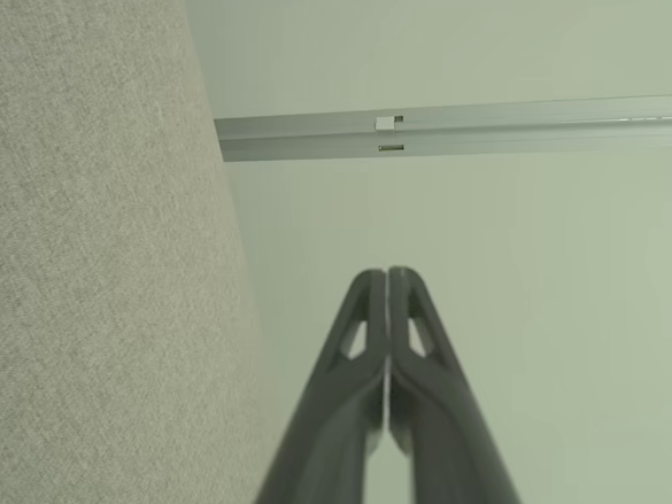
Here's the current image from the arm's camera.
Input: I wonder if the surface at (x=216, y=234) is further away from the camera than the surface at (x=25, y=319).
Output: yep
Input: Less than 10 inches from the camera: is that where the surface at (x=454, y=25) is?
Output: nope
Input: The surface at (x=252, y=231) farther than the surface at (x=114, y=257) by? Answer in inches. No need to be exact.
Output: 23
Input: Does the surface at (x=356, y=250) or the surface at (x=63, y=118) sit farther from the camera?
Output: surface at (x=356, y=250)
